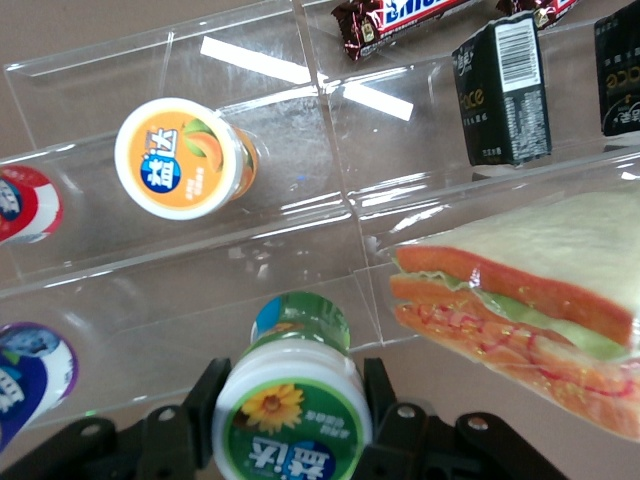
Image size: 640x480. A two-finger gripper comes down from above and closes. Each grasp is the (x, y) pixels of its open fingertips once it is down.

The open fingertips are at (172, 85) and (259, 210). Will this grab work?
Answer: Yes

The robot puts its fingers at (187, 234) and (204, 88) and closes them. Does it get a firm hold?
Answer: Yes

